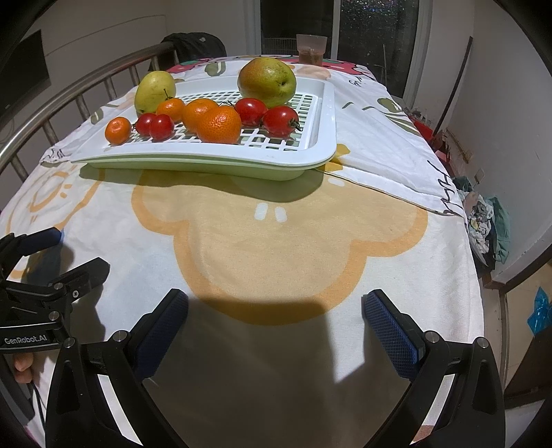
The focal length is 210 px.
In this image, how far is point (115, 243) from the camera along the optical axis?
13.0 centimetres

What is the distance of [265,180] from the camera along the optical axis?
0.16 m

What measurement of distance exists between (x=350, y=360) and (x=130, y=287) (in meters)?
0.14

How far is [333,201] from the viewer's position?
0.15 metres

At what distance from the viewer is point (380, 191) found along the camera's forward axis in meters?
0.16

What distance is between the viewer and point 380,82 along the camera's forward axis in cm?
142.0

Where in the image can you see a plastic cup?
(311, 48)

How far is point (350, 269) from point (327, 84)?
260mm

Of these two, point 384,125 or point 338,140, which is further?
point 384,125

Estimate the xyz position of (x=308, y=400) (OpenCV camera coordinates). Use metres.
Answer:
(0.017, 0.083, 0.077)

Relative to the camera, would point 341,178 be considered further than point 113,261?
Yes

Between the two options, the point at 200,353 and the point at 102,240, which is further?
the point at 102,240

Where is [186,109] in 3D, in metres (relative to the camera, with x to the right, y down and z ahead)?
(-0.088, -0.122, 0.176)

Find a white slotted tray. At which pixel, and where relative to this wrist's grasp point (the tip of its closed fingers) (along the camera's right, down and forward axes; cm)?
[324,114], offset (4.4, -14.0, 3.6)

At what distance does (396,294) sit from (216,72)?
0.59 metres

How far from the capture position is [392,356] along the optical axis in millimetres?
68

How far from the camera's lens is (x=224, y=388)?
8.0cm

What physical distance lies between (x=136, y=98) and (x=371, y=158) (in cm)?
33.4

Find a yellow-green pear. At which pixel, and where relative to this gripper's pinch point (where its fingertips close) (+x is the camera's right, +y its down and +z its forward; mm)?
(154,90), offset (-175, -240, 92)

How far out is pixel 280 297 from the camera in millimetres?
110

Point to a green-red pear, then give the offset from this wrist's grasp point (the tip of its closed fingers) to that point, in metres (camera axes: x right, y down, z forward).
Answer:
(267,80), offset (-0.008, -0.193, 0.053)
